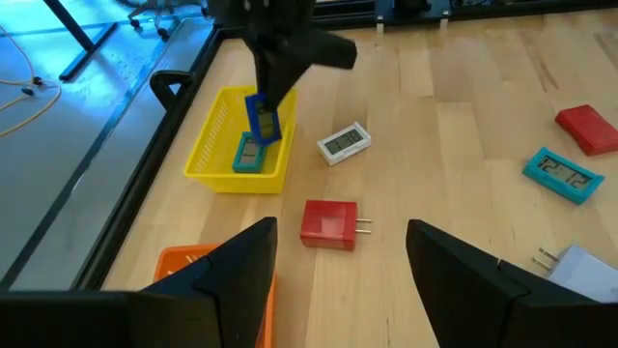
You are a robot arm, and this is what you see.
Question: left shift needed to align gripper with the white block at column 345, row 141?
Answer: No

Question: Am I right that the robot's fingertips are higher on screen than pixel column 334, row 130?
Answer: No.

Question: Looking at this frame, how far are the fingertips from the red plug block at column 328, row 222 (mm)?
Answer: My estimate: 216 mm.

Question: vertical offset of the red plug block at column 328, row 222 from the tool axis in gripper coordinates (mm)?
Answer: Shift 99 mm down.

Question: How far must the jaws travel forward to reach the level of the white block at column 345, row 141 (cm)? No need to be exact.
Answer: Roughly 30 cm.

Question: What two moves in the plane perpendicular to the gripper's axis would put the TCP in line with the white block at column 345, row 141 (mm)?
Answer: You'd move 31 mm right and 39 mm down.

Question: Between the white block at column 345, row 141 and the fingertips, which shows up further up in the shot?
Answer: In the shot, the white block at column 345, row 141 appears further up.

